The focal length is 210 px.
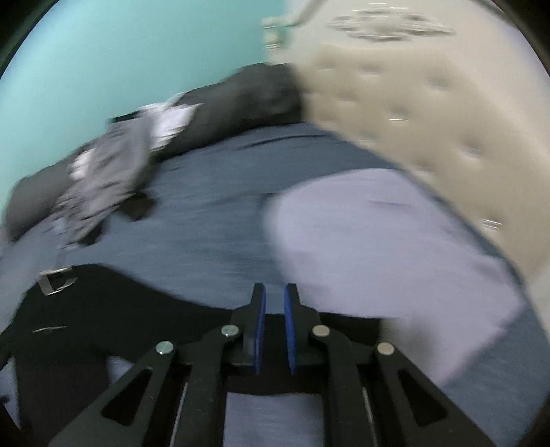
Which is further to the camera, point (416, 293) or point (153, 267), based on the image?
point (153, 267)

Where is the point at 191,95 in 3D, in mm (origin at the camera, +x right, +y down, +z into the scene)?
(-350, -594, 695)

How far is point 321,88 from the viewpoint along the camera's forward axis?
553 millimetres

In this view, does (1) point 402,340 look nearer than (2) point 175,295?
Yes

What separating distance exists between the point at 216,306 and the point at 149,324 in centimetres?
10.6

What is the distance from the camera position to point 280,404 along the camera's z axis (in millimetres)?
171

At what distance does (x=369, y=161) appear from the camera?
1.521 ft

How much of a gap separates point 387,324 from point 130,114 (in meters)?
1.182

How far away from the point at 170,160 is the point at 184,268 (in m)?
0.554

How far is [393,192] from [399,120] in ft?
0.770

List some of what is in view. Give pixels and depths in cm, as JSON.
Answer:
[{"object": "pale lilac pillow", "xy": [378, 248], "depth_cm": 22.0}, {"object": "cream tufted headboard", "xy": [430, 103], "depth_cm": 26.5}, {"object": "black sleeve", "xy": [120, 309], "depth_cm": 25.6}]

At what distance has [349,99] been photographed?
471mm

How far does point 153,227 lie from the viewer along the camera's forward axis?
42.4 cm

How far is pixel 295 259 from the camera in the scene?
0.248 meters

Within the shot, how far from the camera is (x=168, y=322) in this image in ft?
0.795

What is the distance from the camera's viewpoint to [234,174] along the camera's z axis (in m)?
0.531

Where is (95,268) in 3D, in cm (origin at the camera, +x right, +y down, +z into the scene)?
(-37.4, 6.8, 31.9)

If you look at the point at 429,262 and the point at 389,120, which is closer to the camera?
the point at 429,262
